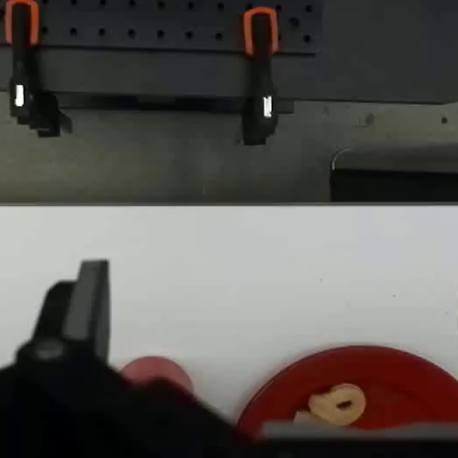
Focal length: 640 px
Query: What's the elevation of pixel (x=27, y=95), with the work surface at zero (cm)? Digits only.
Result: 4
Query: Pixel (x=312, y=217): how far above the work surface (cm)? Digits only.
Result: 0
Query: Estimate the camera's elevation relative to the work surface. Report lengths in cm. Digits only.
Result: 61
